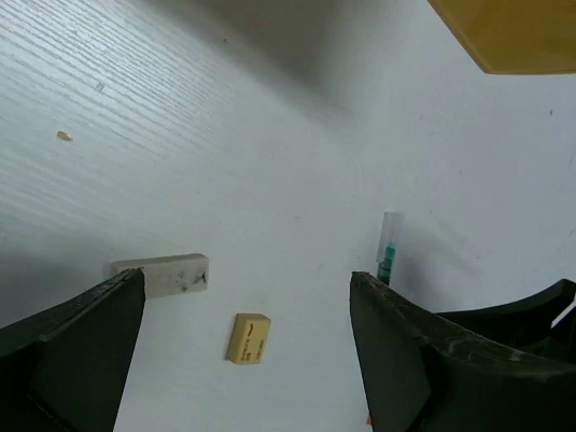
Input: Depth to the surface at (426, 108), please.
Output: about 0.364 metres
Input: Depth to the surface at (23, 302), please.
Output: about 0.196 metres
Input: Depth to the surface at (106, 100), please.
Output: about 0.203 metres
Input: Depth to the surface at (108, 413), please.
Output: about 0.112 metres
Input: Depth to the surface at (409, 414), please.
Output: about 0.089 metres
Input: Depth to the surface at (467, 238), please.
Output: about 0.459 metres
